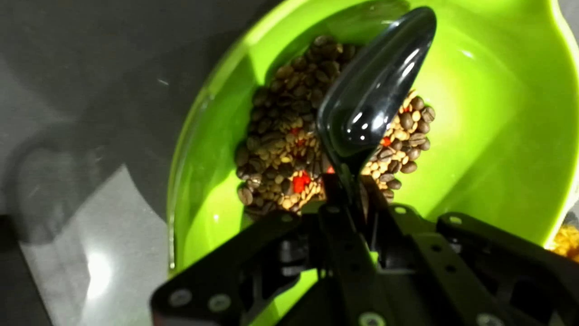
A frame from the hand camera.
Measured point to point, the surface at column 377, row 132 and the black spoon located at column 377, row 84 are 0.021 m apart.
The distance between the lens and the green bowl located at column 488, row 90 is 0.172 m.
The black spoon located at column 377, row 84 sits 0.135 m from the camera.
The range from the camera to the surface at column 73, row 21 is 0.151 m.
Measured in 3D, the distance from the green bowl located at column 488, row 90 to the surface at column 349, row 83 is 0.086 m.
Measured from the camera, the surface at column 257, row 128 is 0.184 m away.
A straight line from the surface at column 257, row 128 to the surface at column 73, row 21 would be 0.098 m long.
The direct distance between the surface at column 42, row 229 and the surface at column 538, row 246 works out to 0.226 m.
